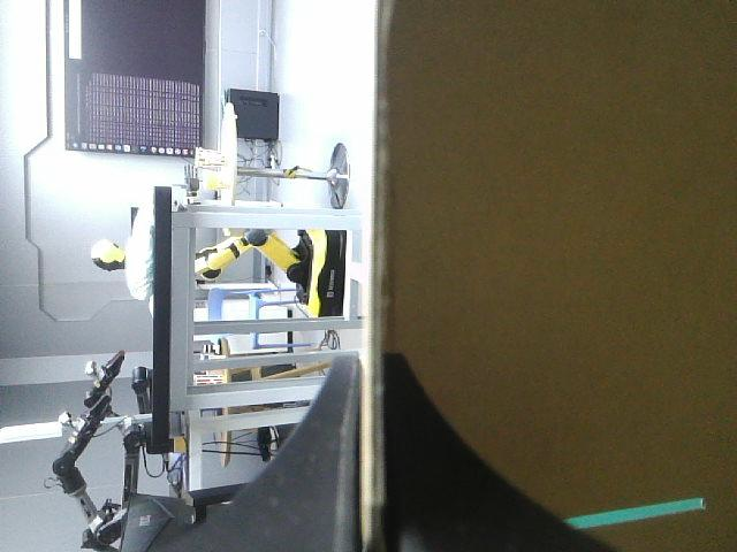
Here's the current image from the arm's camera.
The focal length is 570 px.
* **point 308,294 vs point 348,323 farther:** point 308,294
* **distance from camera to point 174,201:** 1.62 metres
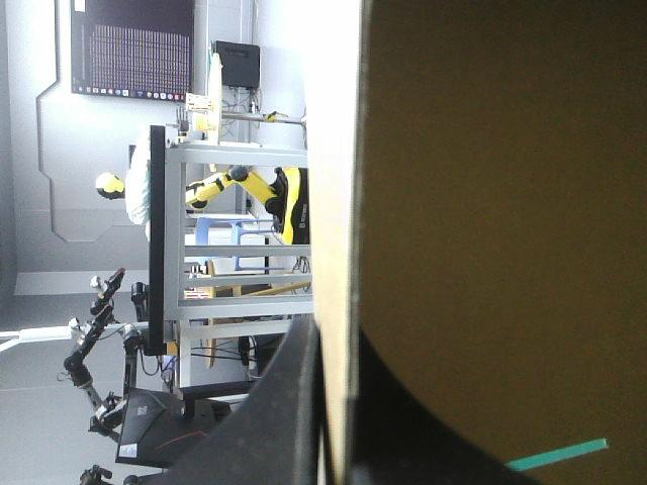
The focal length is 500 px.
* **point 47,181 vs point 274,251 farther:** point 47,181
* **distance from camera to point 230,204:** 5.49 metres
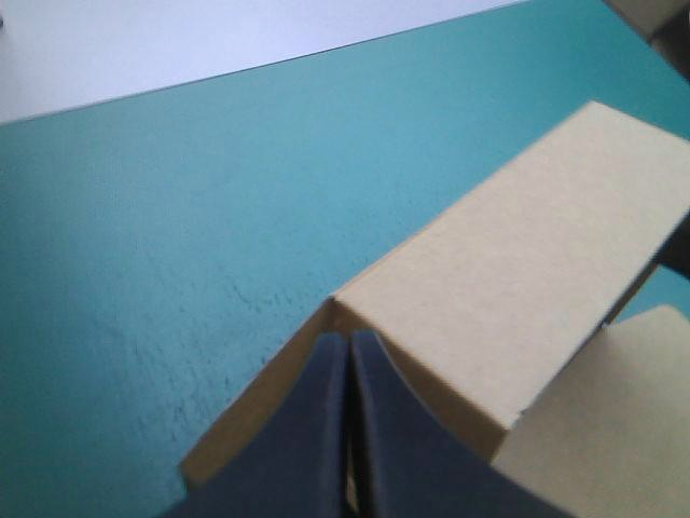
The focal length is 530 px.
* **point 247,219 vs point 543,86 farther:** point 543,86
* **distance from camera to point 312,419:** 0.08 metres
